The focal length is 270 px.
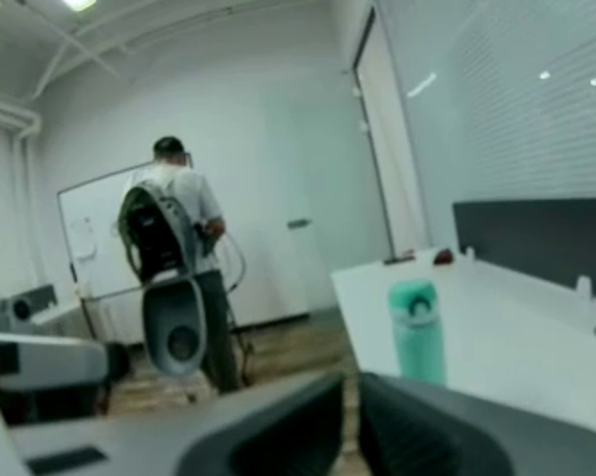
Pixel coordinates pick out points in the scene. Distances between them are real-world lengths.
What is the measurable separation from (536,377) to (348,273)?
102.5 cm

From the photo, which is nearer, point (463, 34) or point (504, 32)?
point (504, 32)

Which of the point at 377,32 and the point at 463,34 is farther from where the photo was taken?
the point at 377,32

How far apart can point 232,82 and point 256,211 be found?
142.8 centimetres

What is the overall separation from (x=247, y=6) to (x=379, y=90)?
2034 millimetres

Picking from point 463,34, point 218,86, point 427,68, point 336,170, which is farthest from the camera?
point 218,86

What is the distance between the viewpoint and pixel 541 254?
58.6cm

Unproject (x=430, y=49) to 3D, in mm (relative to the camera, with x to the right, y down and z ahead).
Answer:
(568, -871, 976)

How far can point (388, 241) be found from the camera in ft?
8.130

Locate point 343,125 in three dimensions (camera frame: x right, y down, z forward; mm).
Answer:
(404, -1061, 2393)

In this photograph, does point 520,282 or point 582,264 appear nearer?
point 582,264

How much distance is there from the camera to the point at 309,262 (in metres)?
2.562

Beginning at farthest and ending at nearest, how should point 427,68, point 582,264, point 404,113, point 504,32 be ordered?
point 404,113
point 427,68
point 504,32
point 582,264

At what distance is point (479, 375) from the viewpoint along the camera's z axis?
380 millimetres

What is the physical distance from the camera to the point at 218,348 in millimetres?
1508

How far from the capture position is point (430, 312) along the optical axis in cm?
27.2

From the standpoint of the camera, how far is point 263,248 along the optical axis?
2866 millimetres

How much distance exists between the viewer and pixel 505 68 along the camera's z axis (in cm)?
59.3

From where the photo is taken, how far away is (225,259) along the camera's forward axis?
2.721 m

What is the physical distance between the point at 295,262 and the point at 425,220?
164.5 cm

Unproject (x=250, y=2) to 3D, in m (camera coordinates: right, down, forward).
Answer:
(-0.634, -2.654, 2.527)

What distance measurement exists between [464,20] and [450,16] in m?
0.102

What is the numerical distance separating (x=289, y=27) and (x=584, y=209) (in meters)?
3.282
